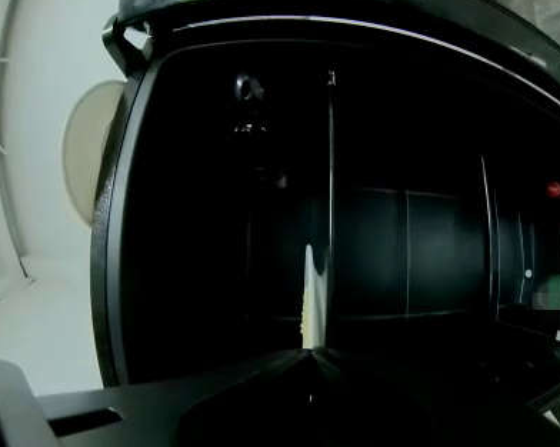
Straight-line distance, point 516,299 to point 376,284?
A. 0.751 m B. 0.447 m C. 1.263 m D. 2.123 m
B
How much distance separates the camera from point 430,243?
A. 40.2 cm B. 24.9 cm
A
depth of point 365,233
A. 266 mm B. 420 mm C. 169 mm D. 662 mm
B
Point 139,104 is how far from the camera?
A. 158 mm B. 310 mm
A
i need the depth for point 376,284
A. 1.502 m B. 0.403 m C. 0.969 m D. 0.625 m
B
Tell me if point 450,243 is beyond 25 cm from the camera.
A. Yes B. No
A
